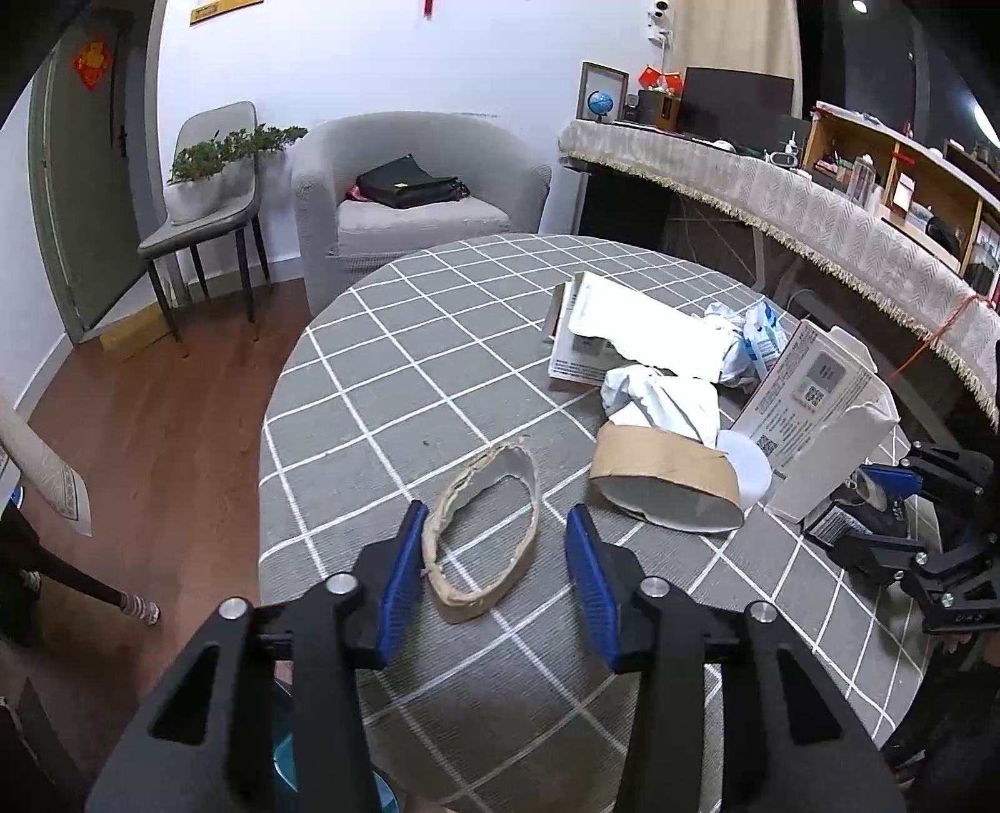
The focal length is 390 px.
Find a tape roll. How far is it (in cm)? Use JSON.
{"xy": [501, 461], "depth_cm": 13.4}
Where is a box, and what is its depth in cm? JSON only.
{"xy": [820, 410], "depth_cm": 12.1}
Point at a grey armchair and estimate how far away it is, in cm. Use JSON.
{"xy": [345, 238], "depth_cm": 84.7}
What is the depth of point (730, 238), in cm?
120.1
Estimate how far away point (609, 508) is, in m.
0.139
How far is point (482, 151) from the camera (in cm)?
101.8
